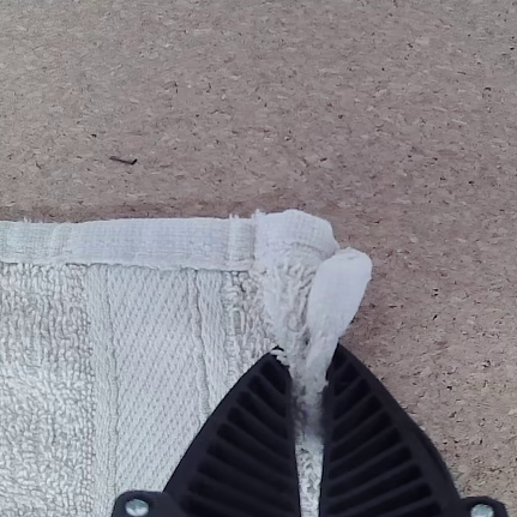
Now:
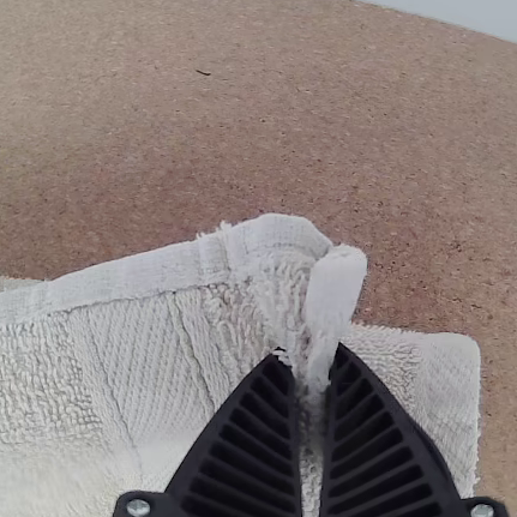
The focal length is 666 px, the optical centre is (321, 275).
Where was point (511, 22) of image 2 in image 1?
out of view
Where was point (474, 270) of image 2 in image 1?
out of view
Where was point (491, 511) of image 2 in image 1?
on the gripper
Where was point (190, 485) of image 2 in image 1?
on the gripper
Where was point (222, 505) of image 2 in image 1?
on the gripper
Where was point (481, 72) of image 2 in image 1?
out of view
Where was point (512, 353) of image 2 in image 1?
out of view
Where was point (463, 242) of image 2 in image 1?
out of view
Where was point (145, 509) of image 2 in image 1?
on the gripper
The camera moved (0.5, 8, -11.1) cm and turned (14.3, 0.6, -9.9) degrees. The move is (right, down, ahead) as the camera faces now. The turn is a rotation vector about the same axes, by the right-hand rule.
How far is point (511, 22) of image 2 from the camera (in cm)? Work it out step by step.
Match in image 1: out of view, so can't triangulate
Estimated depth ≈ 26.9 cm
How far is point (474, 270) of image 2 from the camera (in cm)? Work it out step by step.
Match in image 1: out of view, so can't triangulate
Estimated depth ≈ 22.8 cm
